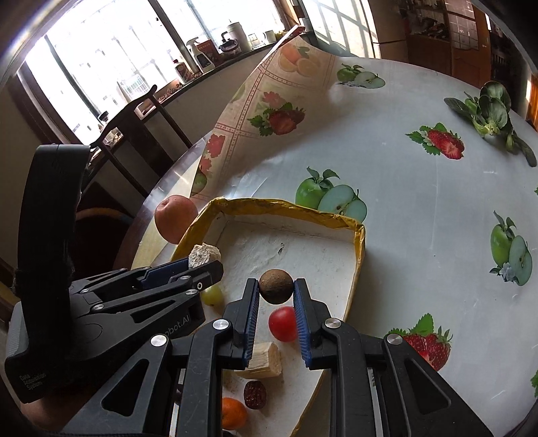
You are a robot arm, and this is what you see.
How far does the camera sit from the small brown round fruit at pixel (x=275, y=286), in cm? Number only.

11.3

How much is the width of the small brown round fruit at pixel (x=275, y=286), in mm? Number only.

20

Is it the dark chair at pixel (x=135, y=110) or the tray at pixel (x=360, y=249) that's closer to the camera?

tray

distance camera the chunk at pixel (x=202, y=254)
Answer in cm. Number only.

17.6

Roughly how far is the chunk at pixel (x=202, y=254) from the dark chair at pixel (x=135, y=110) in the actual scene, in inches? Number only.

42.0

